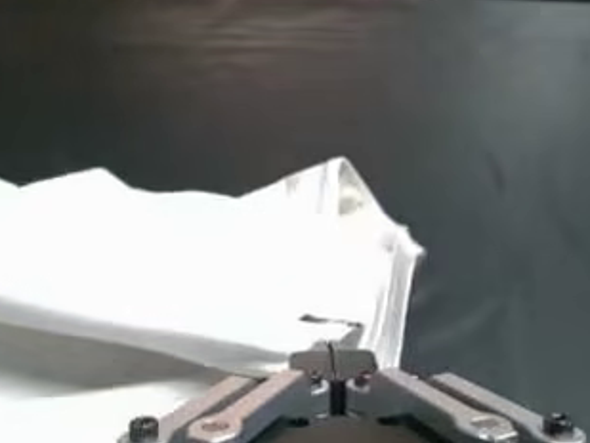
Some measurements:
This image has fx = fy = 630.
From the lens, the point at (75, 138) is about 43.2 cm away.
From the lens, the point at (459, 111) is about 42.0 cm away.
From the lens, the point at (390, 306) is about 28.5 cm away.
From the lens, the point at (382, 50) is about 49.3 cm away.
